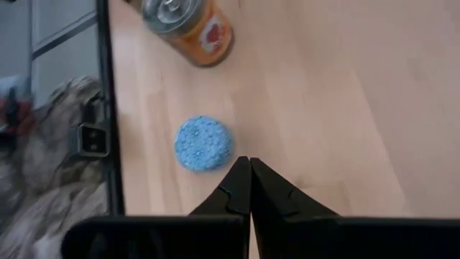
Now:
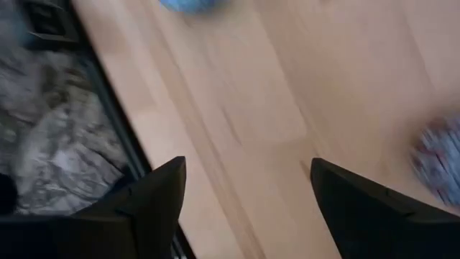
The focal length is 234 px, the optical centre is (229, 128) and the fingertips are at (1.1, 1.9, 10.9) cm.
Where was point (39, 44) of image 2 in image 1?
[79, 157]
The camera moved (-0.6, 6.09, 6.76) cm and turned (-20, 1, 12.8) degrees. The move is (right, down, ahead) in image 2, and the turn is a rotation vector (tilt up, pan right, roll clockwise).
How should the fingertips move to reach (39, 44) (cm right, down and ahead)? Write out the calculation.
Same point in image 1: (79, 157)
Lens distortion: small
Corrected for the turn = (79, 157) rotated by (20, -1, -12.8) degrees = (75, 109)
Shift in y = 109 − 44 = 65 px
Pixels from centre = 109 − 128 = -19 px
Depth = (focal length × move down − pixels from centre × move ahead) ÷ shift = (234 × 6.09 − (-19) × 6.76) ÷ 65 = (1425.06 − (-128.44)) ÷ 65 = 1553.5 ÷ 65 = 23.9 cm
Right of the camera ≈ -19.6 cm
Down from the camera ≈ -8.8 cm
Offset = (right, down, depth) − fingertips = (-19.6, -8.8, 23.9) − (1.1, 1.9, 10.9) = (-20.7, -10.7, 13.0) cm
Between the fingers? no
